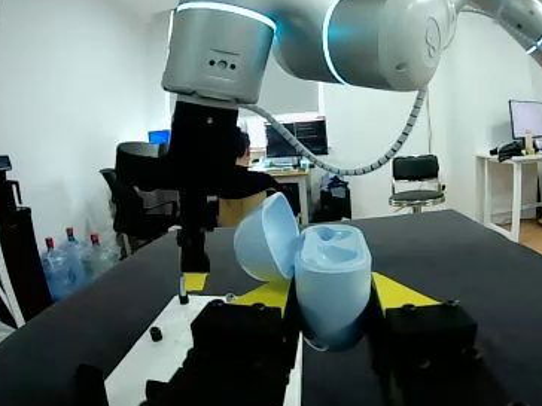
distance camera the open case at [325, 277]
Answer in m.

Its depth is about 0.097 m.

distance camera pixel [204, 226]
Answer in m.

Its depth is about 0.283 m.

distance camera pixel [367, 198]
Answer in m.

Its depth is about 2.694 m.

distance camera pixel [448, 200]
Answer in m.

Its depth is about 2.550 m.

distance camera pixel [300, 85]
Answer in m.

Its depth is about 2.727 m.

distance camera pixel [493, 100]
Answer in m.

Its depth is about 2.164 m.

